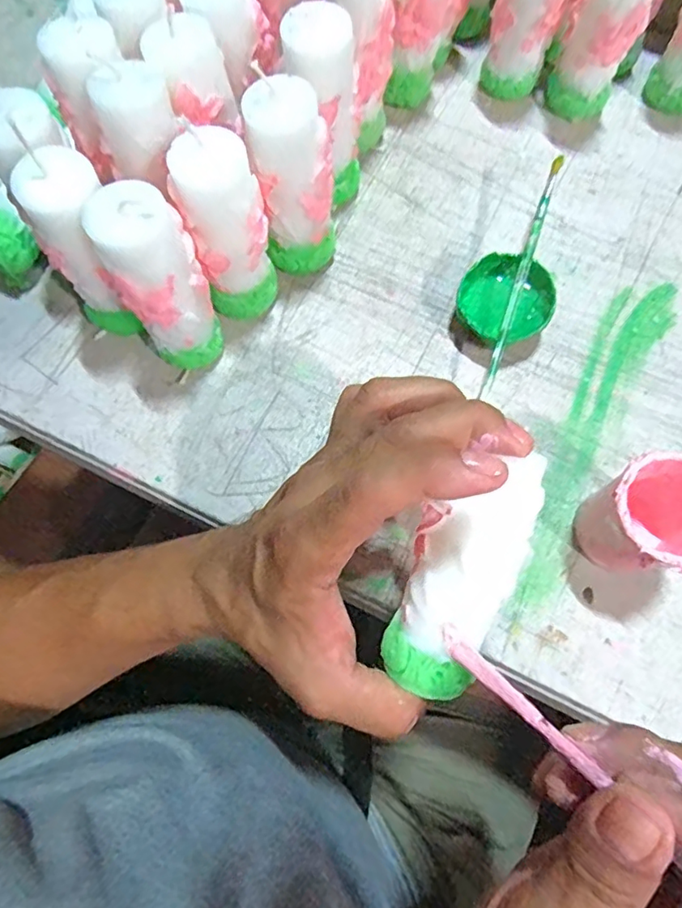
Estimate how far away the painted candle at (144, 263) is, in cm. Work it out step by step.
Edges: (112, 183), (203, 367)
True size ≈ 10.7 cm
Size in the image = √((203 − 112)² + (367 − 183)²) = 205 px
Focal length ≈ 560 px
Depth = focal length × true size ÷ size in the image = 560 × 10.7 ÷ 205 = 29.2 cm
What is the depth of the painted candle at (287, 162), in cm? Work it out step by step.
Edges: (274, 75), (316, 272)
True size ≈ 11.3 cm
Size in the image = √((316 − 274)² + (272 − 75)²) = 201 px
Depth = focal length × true size ÷ size in the image = 560 × 11.3 ÷ 201 = 31.5 cm
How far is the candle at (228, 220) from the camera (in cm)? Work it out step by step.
Edges: (186, 121), (256, 318)
True size ≈ 11.2 cm
Size in the image = √((256 − 186)² + (318 − 121)²) = 209 px
Depth = focal length × true size ÷ size in the image = 560 × 11.2 ÷ 209 = 30.0 cm
